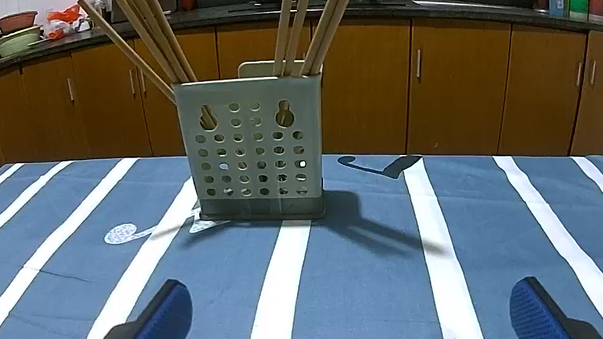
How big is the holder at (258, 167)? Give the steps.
Real size ≈ 15.8 cm
Edge pixels: (245, 62), (251, 219)
Size in the image = √((251 − 245)² + (219 − 62)²) = 157 px
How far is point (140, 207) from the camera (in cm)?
39.3
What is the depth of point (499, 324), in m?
0.254
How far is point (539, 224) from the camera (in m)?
0.371
